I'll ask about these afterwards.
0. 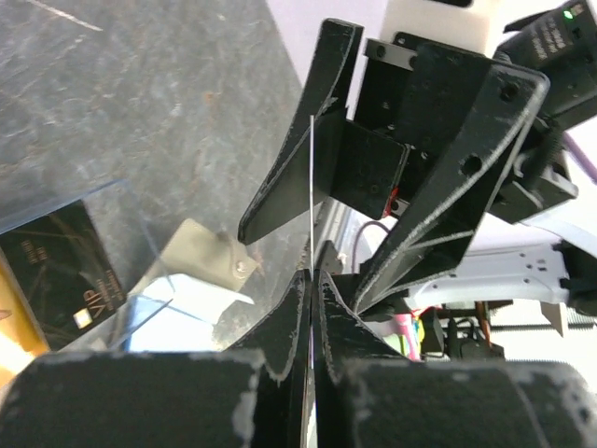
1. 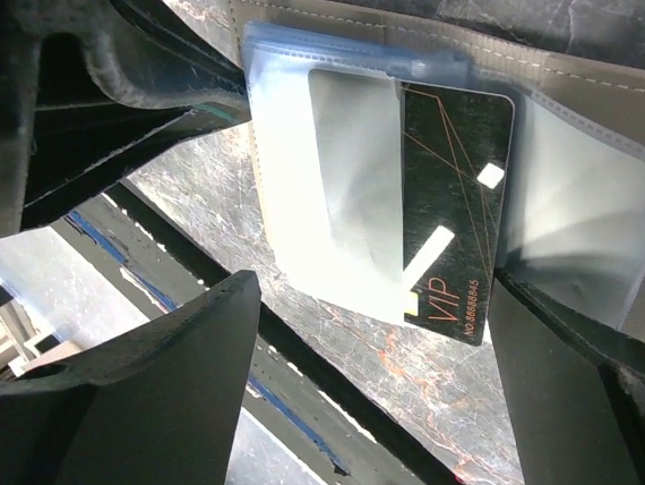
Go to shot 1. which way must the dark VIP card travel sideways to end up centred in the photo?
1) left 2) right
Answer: 1
